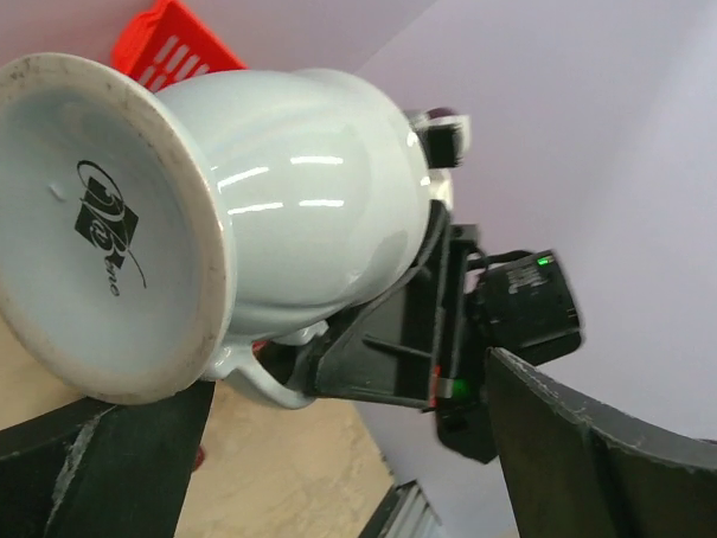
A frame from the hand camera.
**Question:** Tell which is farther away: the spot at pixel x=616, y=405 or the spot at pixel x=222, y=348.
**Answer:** Farther: the spot at pixel x=616, y=405

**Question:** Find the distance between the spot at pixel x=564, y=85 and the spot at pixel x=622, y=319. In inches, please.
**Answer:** Around 15.1 in.

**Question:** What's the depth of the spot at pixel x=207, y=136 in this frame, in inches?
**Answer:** 3.6 in or so.

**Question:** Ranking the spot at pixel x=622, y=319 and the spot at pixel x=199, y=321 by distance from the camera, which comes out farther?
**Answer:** The spot at pixel x=622, y=319 is more distant.

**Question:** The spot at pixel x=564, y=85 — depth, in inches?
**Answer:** I'd say 28.7 in.

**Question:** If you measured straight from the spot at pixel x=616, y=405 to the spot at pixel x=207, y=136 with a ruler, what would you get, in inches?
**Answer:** I'd say 32.1 in.

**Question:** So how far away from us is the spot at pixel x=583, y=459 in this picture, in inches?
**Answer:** Depth: 3.1 in.

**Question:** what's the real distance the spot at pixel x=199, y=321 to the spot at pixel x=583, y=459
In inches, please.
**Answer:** Estimated: 2.8 in.

